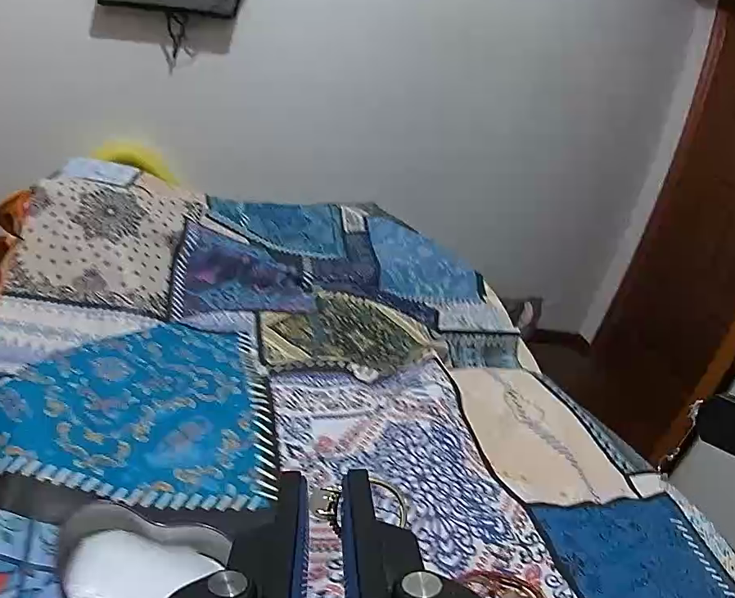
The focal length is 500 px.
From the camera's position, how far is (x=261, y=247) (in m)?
0.801

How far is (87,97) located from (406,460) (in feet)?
4.625

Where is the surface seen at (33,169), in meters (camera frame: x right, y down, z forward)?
(-0.990, -0.426, 1.245)

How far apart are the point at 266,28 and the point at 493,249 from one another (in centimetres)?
119.0

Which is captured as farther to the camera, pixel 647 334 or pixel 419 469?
pixel 647 334

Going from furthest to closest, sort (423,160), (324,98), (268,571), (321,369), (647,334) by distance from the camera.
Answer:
1. (647,334)
2. (423,160)
3. (324,98)
4. (321,369)
5. (268,571)

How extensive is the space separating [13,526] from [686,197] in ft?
7.760

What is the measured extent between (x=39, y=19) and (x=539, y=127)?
5.647 ft

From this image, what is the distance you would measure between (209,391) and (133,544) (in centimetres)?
17.1

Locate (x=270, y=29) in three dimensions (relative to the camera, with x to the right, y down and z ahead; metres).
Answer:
(-0.267, -0.804, 1.321)

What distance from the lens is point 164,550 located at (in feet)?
0.754

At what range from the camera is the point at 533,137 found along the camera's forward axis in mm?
1781

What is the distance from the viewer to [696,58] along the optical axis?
178.5cm

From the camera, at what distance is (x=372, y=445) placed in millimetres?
358

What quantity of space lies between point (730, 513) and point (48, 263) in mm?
1560

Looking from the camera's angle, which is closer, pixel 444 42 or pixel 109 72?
pixel 109 72

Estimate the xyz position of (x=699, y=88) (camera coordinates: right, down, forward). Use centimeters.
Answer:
(151.5, -100.4, 178.5)

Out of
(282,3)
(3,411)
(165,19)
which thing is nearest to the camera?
(3,411)

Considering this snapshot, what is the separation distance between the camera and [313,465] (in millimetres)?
346

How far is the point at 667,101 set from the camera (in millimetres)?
1897

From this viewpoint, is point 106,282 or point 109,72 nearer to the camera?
point 106,282

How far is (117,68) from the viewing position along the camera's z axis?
1.215 m

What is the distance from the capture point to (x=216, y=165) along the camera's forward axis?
1469mm
